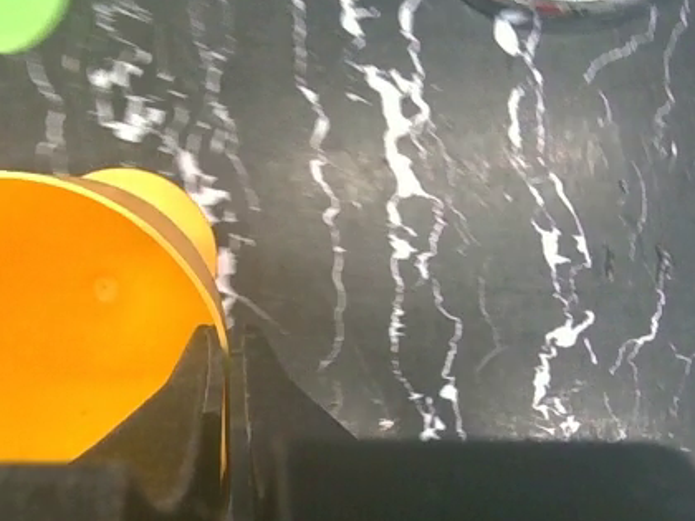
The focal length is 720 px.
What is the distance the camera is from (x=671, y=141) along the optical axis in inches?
13.09

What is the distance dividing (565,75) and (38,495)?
0.34 metres

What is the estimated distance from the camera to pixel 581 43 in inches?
13.16

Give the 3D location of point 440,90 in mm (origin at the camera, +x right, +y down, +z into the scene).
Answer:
(42, -79, 339)

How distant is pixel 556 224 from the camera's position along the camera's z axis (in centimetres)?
33.6

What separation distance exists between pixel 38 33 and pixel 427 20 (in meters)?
0.20

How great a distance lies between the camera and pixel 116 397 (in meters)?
0.18

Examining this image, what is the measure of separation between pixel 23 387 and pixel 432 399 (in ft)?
0.70

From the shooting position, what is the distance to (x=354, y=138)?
0.34 m

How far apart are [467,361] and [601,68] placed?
0.469 feet

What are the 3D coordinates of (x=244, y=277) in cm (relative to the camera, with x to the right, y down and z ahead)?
(-5.1, 0.8, 34.6)

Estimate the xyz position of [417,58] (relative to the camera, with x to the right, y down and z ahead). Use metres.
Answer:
(0.031, -0.094, 0.339)

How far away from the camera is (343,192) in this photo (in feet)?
1.12

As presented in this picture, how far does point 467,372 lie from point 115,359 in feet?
0.64

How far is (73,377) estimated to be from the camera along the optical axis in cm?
17.6

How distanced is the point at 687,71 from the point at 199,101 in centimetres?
21.9

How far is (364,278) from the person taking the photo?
342mm

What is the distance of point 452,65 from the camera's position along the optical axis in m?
0.34
